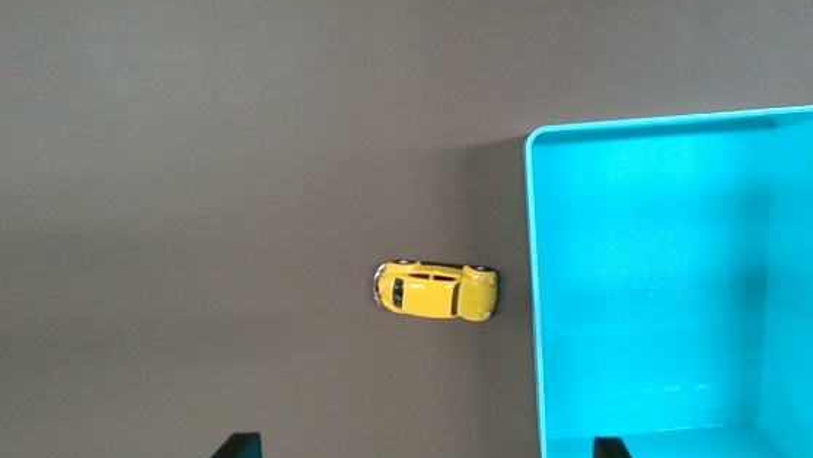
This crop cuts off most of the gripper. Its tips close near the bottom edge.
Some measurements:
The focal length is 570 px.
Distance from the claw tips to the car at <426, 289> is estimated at 32 centimetres.
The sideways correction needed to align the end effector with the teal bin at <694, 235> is 22 centimetres to the right.
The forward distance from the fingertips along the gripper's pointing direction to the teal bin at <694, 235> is 35 centimetres.
